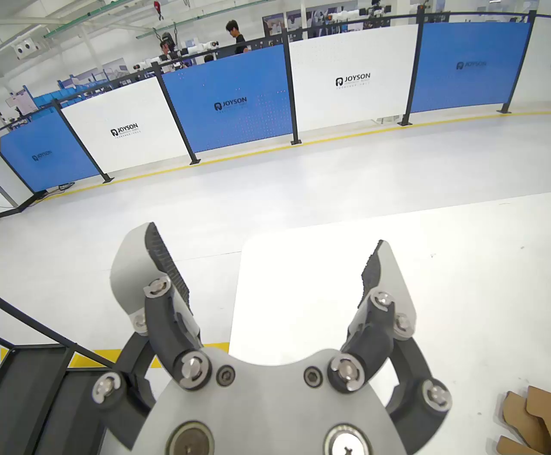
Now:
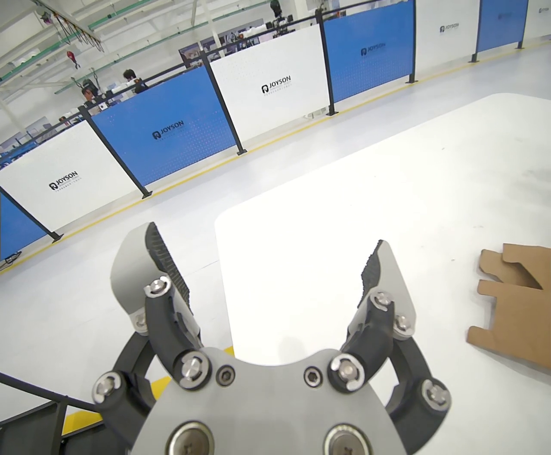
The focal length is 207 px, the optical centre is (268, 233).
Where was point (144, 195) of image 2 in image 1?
[193, 162]
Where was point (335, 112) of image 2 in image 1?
[409, 123]
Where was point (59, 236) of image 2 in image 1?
[110, 178]
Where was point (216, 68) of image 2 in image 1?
[294, 50]
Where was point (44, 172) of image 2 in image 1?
[109, 117]
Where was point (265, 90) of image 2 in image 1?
[339, 83]
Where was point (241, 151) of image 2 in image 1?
[295, 140]
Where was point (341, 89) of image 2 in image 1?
[422, 100]
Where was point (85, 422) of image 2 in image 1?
[86, 364]
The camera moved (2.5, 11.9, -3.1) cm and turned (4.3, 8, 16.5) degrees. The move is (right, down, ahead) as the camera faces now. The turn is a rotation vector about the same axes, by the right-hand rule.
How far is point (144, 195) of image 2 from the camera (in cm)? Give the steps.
Match in image 1: (193, 162)
Lens distortion: small
Without the rotation = (193, 162) rotated by (-4.3, -8, -16.5) degrees = (144, 204)
Parallax in y = 204 - 195 = 9 px, too small to triangulate
Depth: about 278.5 cm
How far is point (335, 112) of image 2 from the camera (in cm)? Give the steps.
Match in image 1: (409, 123)
Lens distortion: too large to triangulate
Depth: about 295.8 cm
